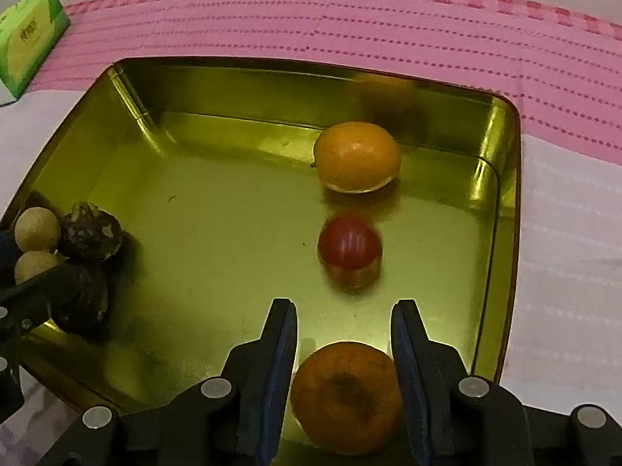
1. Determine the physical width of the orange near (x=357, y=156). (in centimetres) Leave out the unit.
4.0
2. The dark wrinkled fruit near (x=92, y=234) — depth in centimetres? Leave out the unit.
17.0
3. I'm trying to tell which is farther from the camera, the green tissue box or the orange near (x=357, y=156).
green tissue box
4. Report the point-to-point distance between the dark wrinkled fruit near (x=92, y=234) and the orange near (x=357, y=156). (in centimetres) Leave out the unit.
13.5
